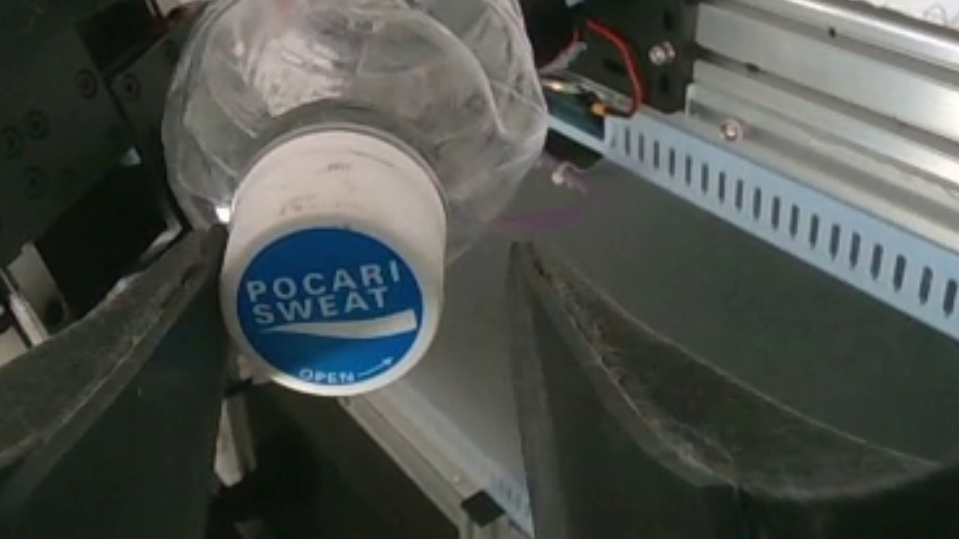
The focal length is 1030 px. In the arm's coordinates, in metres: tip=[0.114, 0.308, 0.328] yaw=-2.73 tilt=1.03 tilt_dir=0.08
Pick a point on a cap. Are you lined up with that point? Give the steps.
Cap: pixel (337, 277)
Spot straight below the gripper: right of the picture
Offset right in the picture ≈ 0.015 m, ignoring height (the point only appears left of the landing spot because of the viewpoint)
Offset up in the picture ≈ 0.014 m
Picture right, in the arm's axes = (cos(yaw), sin(yaw)) = (cos(-2.73), sin(-2.73)) = (-0.916, -0.400)
Picture up, in the arm's axes = (-sin(yaw), cos(yaw)) = (0.400, -0.916)
Move = offset right × picture right + offset up × picture up = 0.015 × (-0.916, -0.400) + 0.014 × (0.400, -0.916) = (-0.008, -0.019) m
Goal = tip + move = (0.114, 0.308) + (-0.008, -0.019) = (0.106, 0.289) m
Distance to move = √((-0.008)² + (-0.019)²) = 0.021 m
Lined up (within 0.02 m)? 0.021 ≥ 0.02, so no
